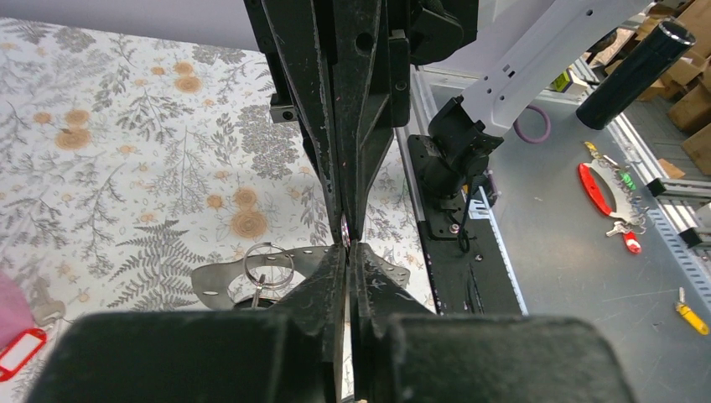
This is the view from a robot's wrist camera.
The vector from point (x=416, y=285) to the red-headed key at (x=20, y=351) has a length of 418 millimetres.
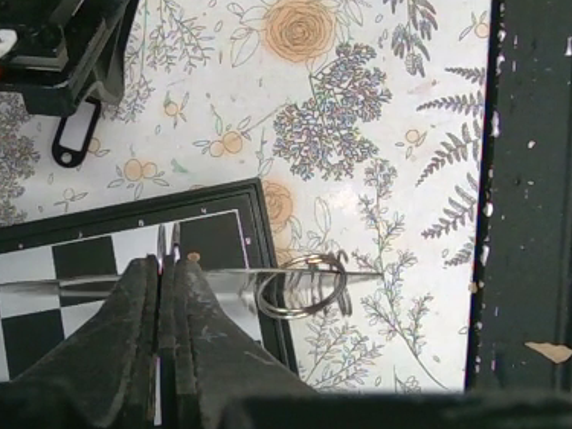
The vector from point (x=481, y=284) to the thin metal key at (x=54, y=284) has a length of 236 millimetres.
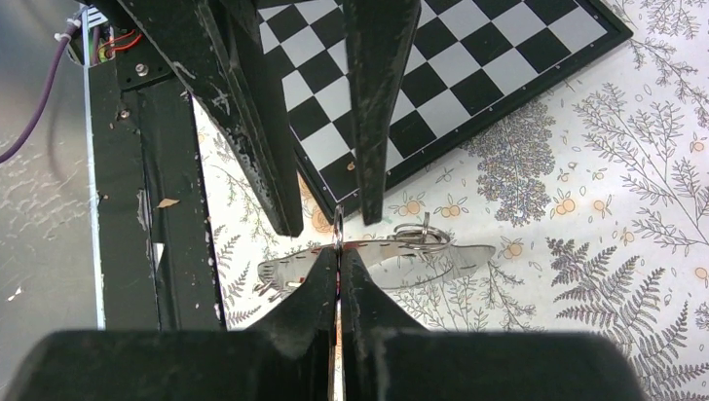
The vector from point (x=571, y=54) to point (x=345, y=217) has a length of 250 millimetres.
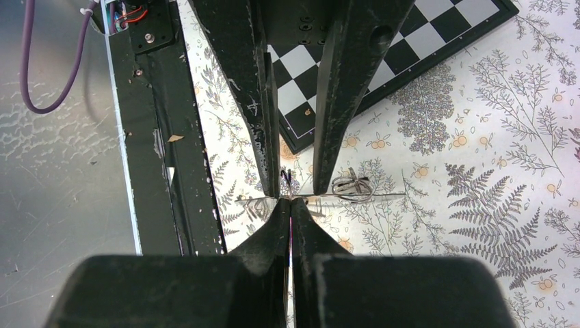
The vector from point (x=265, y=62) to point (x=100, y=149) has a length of 437 millimetres.
